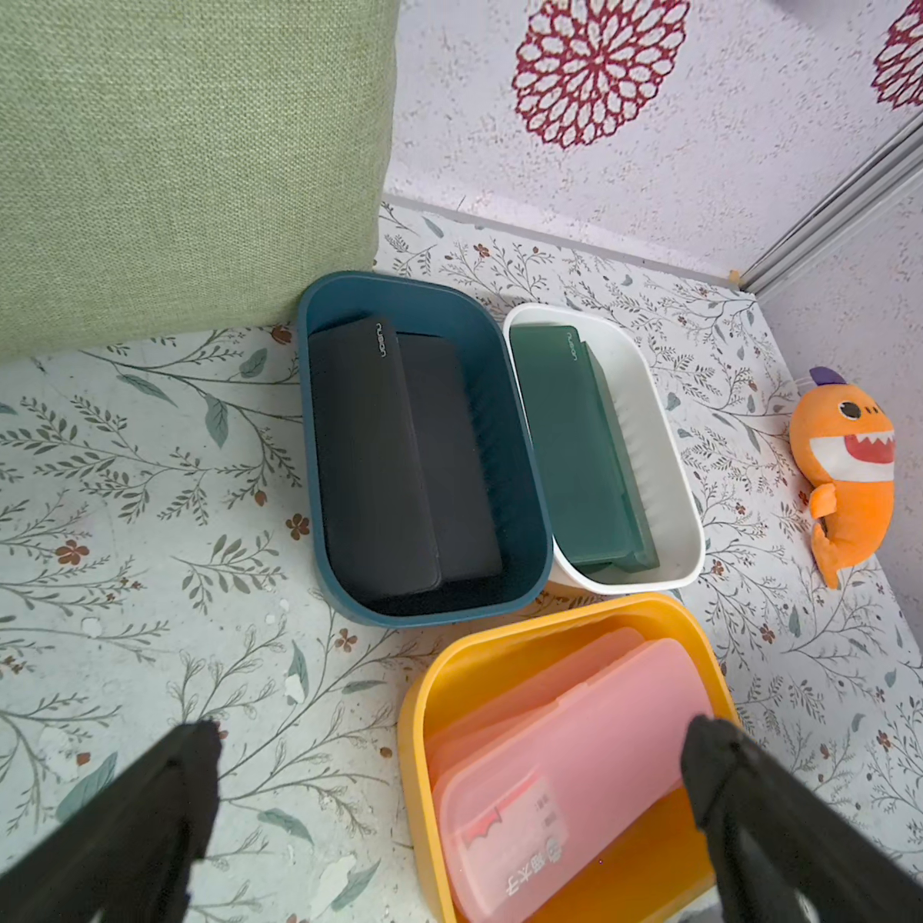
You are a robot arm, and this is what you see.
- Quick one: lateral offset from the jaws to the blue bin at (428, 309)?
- left 3.1 cm
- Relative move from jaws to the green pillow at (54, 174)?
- left 17.0 cm, then up 8.9 cm, then forward 17.7 cm
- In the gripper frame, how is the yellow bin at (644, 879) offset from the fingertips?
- right 10.8 cm, then down 26.8 cm, then forward 10.9 cm
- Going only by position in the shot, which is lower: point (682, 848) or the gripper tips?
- point (682, 848)
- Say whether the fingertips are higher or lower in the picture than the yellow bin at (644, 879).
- higher
